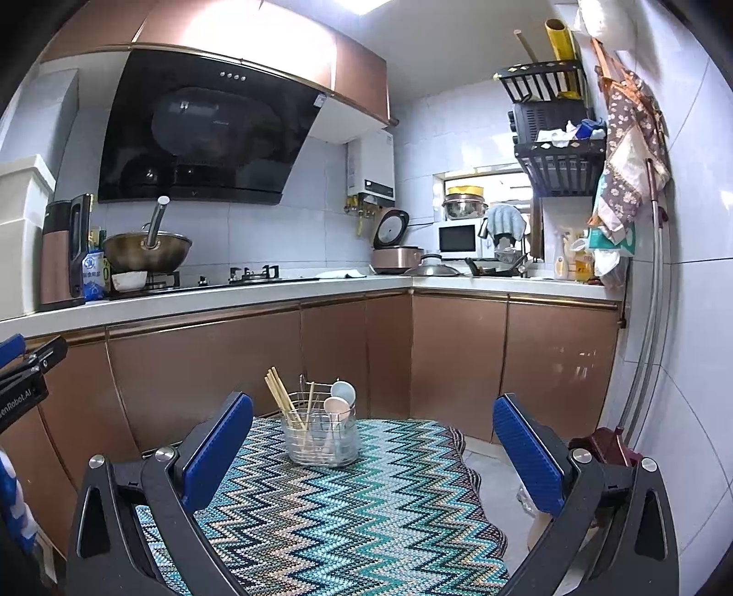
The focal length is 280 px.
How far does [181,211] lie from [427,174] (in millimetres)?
1507

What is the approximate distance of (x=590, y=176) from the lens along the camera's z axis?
85.3 centimetres

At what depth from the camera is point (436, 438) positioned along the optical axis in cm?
57.7

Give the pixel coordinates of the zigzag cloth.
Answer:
(348, 514)

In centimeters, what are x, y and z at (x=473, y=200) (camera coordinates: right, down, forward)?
(60.7, -67.7, 155.0)

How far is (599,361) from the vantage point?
0.765 m

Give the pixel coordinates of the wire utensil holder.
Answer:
(321, 436)

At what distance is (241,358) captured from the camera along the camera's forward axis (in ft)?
2.276

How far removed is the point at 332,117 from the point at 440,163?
81.6 cm

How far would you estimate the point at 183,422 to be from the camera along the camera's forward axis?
0.563m

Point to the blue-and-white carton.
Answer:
(93, 275)

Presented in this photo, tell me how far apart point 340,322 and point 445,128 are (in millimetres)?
1548

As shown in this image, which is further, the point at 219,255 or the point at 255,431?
the point at 219,255

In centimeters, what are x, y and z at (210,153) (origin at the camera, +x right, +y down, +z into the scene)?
(-59.9, -58.5, 79.9)

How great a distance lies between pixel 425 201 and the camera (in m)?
1.770

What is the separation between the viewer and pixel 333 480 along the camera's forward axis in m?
0.451

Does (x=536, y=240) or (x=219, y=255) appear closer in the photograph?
(x=219, y=255)

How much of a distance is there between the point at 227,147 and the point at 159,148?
0.952 feet

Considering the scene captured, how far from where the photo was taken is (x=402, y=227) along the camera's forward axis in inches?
71.56

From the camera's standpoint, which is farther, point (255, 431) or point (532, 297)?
point (532, 297)
